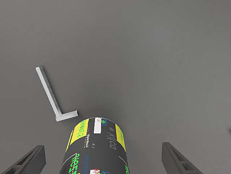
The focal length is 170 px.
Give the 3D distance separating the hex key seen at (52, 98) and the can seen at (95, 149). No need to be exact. about 87 mm
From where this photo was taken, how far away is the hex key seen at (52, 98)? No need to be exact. about 216 mm
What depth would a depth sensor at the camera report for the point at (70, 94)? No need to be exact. about 222 mm
